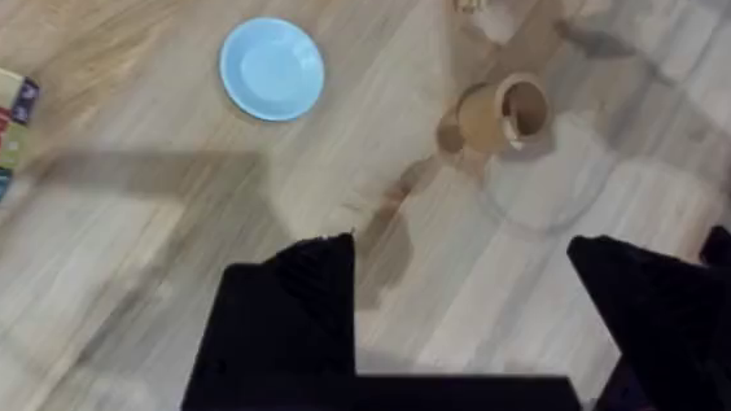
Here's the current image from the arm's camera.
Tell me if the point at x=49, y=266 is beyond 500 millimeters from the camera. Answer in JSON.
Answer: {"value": false}
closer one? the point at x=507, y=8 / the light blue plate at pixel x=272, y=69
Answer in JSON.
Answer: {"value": "light blue plate at pixel x=272, y=69"}
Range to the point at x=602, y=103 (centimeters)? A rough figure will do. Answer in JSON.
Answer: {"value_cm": 49}
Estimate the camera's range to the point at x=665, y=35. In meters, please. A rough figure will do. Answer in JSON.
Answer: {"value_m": 0.52}
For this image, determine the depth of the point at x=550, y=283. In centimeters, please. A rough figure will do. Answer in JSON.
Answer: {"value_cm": 46}
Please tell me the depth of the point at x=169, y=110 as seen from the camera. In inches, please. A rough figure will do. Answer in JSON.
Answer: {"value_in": 14}
